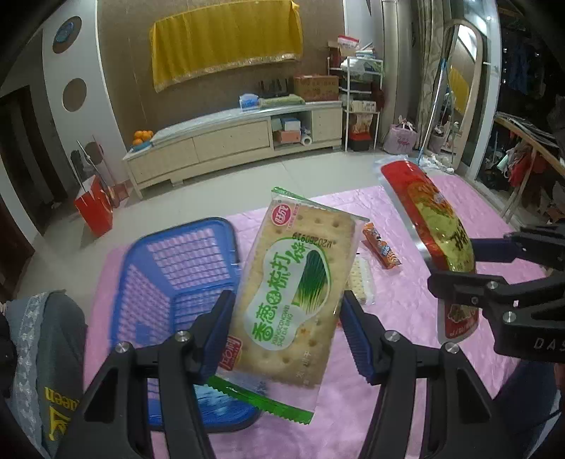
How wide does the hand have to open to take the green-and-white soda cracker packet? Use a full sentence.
For the green-and-white soda cracker packet, the width is 0.055 m.
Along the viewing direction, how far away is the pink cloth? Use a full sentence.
The distance between the lens and the pink cloth is 0.291 m.
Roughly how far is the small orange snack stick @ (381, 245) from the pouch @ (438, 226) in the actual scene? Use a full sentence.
Between the small orange snack stick and the pouch, the distance is 0.267 m.
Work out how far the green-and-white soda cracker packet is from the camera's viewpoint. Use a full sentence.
Along the camera's viewing axis, the green-and-white soda cracker packet is 0.112 m out.
